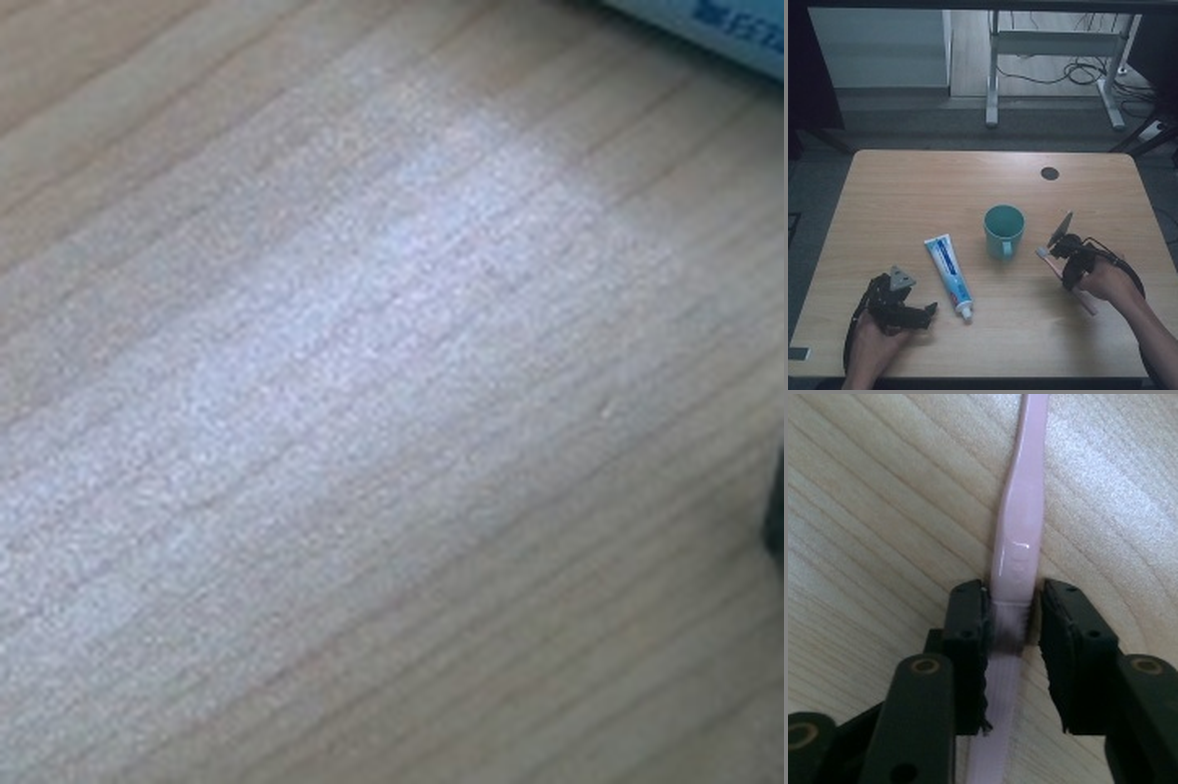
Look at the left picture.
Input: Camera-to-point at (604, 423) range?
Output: ~0.111 m.
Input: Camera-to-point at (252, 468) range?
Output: ~0.101 m.
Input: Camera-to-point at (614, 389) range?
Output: ~0.112 m.
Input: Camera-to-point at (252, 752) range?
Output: ~0.092 m.
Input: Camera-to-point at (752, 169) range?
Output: ~0.125 m.
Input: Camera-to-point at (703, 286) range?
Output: ~0.119 m.
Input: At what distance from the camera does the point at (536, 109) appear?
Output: ~0.123 m.
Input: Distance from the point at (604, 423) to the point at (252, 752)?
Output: ~0.047 m.
